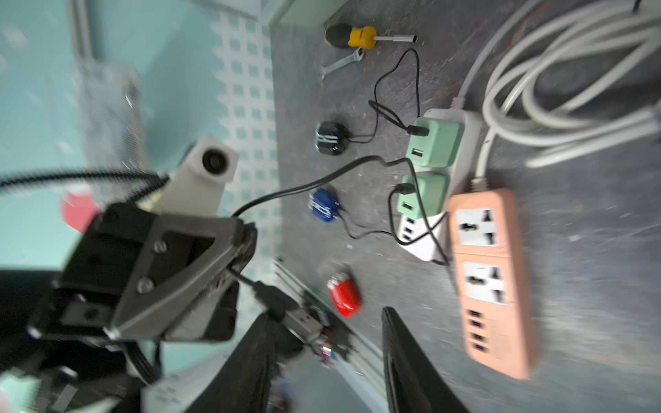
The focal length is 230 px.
The orange power strip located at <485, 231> sits 19.9 centimetres from the gripper's fingertips.
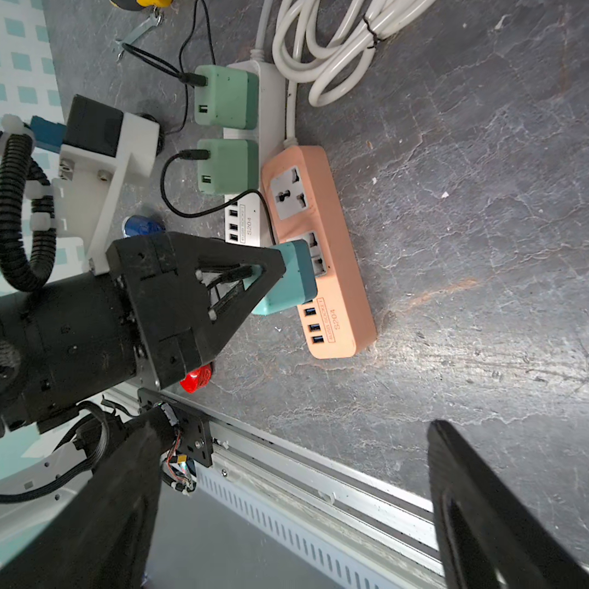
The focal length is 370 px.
The orange power strip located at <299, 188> sits 21.8 centimetres from the gripper's fingertips.
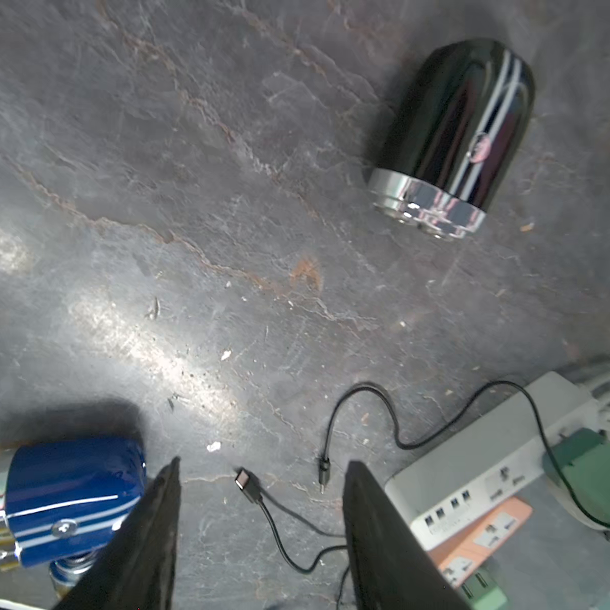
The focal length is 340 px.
The white power strip sits 21.8 centimetres from the gripper's fingertips.
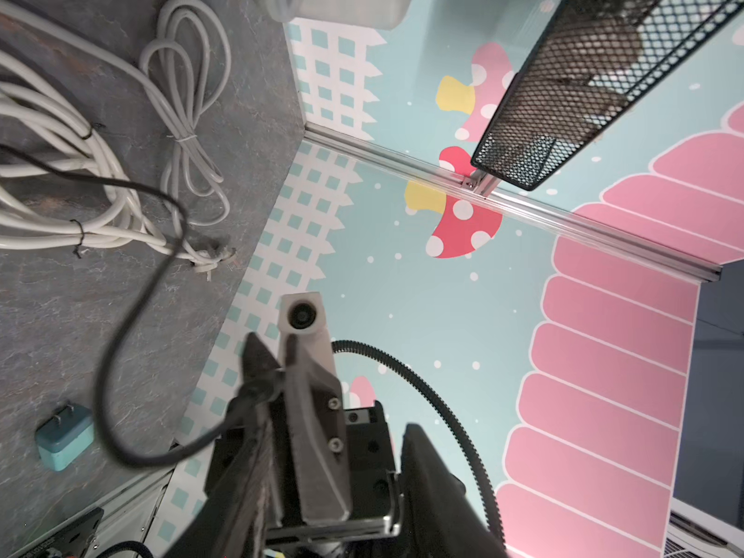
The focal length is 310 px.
The teal charger adapter located at <65, 435> sits 35.5 centimetres from the gripper's fingertips.
